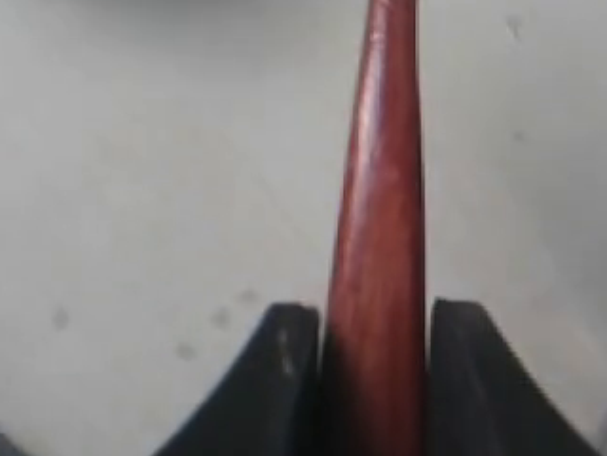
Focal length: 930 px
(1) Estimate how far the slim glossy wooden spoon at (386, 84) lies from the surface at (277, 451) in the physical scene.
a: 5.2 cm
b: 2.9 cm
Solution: a: 5.2 cm
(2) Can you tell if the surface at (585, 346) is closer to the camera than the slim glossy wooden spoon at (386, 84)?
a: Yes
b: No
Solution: b: No
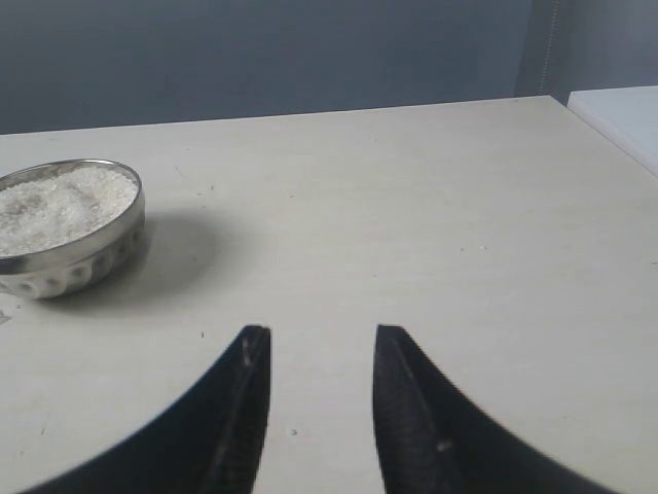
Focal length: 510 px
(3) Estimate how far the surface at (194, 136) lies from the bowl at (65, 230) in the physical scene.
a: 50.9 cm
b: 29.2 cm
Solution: b: 29.2 cm
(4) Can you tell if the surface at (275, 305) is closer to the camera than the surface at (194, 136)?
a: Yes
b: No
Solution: a: Yes
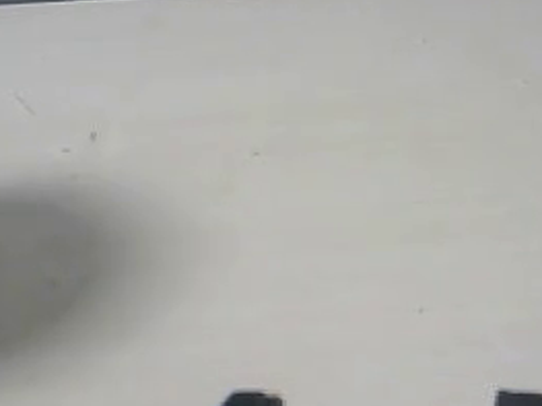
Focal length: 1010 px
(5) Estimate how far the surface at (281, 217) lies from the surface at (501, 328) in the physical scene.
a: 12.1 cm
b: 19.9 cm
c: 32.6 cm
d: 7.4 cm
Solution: a: 12.1 cm
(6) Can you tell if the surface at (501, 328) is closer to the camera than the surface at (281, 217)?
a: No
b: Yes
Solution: b: Yes
